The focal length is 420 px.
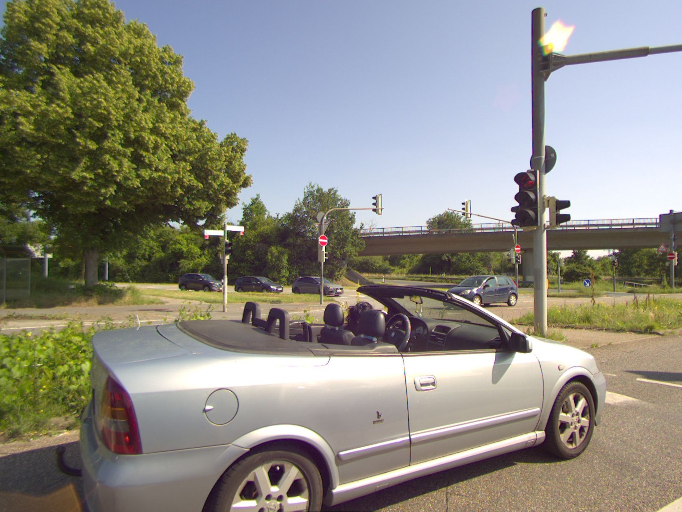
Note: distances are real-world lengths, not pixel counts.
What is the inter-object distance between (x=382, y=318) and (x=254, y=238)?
4635cm

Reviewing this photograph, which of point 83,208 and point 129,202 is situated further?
point 129,202

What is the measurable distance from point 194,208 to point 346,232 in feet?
97.8

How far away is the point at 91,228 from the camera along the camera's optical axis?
20656mm

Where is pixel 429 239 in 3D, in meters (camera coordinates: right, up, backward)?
(12.04, 2.20, -57.48)

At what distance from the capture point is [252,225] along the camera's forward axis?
5293 centimetres

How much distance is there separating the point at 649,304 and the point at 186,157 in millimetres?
18108

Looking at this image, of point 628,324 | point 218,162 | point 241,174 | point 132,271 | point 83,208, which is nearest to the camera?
point 628,324

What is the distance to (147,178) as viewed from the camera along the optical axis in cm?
1761

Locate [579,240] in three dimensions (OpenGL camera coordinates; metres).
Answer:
(30.68, 1.94, -54.50)

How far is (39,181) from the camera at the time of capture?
17044mm

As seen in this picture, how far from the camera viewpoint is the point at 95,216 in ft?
67.6

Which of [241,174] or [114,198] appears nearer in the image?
[114,198]

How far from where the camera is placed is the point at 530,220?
28.9 ft

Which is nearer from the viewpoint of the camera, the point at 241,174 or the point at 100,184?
the point at 100,184

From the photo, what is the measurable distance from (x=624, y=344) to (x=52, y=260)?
7509 cm

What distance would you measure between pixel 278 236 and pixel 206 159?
108 ft

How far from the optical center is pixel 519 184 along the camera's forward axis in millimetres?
8756

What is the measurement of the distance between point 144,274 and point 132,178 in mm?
43849

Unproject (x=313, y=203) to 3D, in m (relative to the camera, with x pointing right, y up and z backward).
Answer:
(-3.22, 5.91, -48.90)

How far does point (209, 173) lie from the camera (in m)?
19.3

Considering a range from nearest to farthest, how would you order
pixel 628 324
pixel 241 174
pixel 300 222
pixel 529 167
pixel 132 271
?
pixel 529 167 < pixel 628 324 < pixel 241 174 < pixel 300 222 < pixel 132 271

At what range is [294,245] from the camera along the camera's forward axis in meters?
48.4
